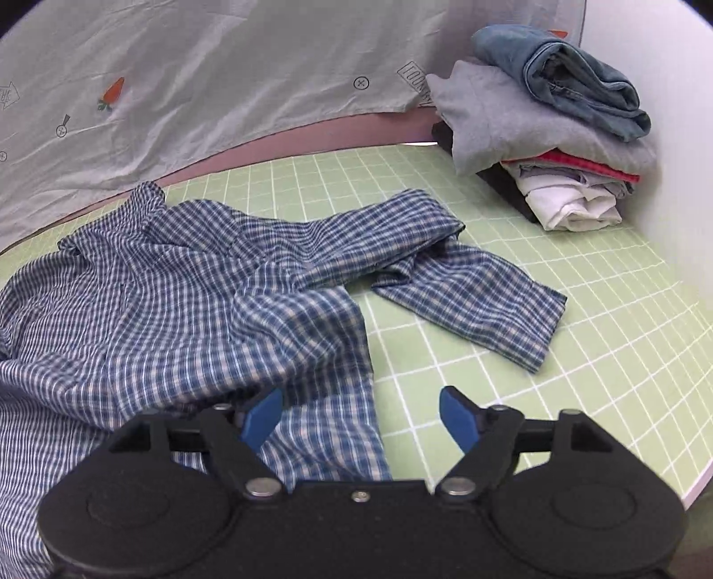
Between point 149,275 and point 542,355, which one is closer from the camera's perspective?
point 542,355

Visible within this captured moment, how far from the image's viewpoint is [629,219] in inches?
17.53

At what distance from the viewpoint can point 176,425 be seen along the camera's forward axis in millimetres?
79

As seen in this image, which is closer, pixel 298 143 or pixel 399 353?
pixel 399 353

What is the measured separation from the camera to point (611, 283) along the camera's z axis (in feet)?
1.122

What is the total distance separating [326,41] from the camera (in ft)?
1.381

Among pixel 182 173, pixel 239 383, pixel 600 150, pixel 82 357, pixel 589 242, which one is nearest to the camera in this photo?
pixel 239 383

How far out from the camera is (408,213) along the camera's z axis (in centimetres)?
33.0

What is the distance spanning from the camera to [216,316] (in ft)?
0.960

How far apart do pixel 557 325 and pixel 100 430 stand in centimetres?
44.4

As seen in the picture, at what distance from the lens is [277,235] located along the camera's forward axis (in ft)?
1.090

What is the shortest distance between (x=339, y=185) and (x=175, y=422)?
0.442 meters

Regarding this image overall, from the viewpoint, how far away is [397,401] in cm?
24.8

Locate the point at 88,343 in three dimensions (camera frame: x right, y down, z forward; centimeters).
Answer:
(-28.7, 3.5, 25.6)

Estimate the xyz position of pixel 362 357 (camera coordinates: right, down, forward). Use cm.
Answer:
(-0.1, 3.6, 24.6)

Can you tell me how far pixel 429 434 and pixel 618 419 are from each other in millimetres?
184

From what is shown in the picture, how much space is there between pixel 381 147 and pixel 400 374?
0.464 meters

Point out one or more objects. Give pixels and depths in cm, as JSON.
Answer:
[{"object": "shirt", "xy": [168, 294], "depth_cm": 31.0}]
